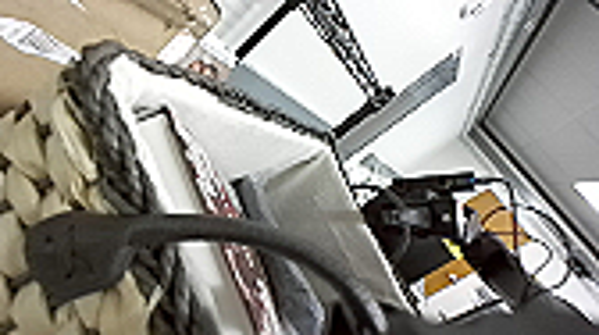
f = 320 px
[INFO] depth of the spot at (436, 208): 17.7 in.
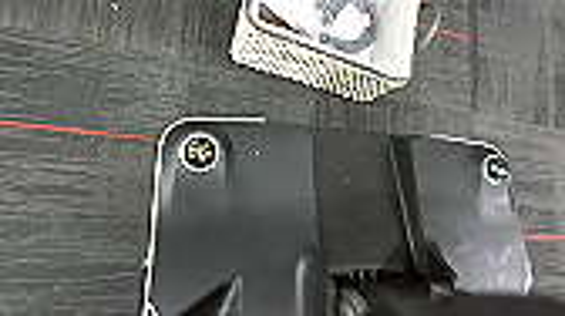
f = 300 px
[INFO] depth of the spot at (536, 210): 39.2 in.
